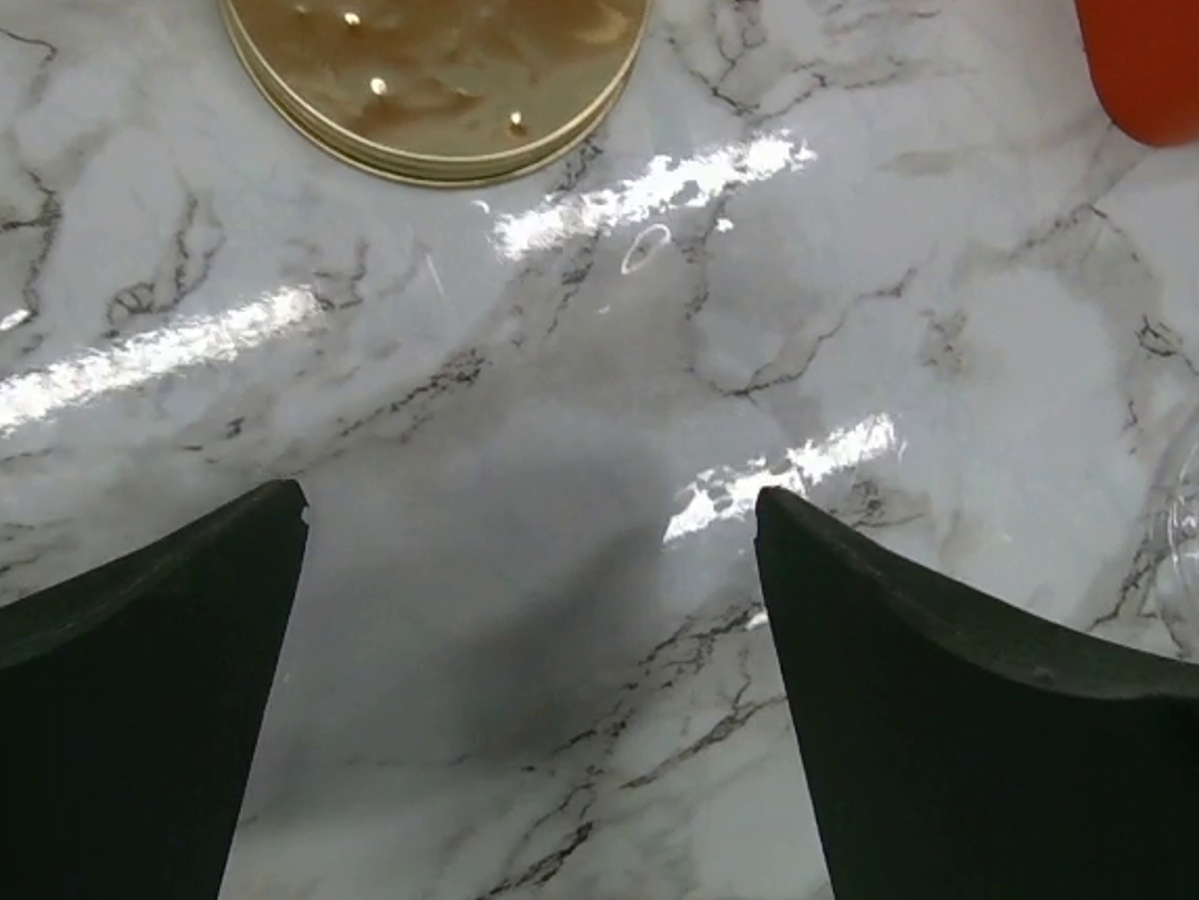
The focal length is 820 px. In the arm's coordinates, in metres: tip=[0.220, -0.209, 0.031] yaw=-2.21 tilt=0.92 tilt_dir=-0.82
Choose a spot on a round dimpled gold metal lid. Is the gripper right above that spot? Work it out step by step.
Round dimpled gold metal lid: pixel (444, 40)
Spot straight below the gripper: (508, 502)
Gap right in the picture ≈ -0.014 m
Gap up in the picture ≈ 0.087 m
Picture right, in the arm's axes = (cos(yaw), sin(yaw)) = (cos(-2.21), sin(-2.21)) = (-0.597, -0.803)
Picture up, in the arm's axes = (-sin(yaw), cos(yaw)) = (0.803, -0.597)
Move = gap right × picture right + gap up × picture up = -0.014 × (-0.597, -0.803) + 0.087 × (0.803, -0.597) = (0.078, -0.041) m
Target = tip + move = (0.220, -0.209) + (0.078, -0.041) = (0.298, -0.250) m
Length of the move = √(0.078² + (-0.041)²) = 0.088 m
Lined up (within 0.02 m)? 0.088 ≥ 0.02, so no
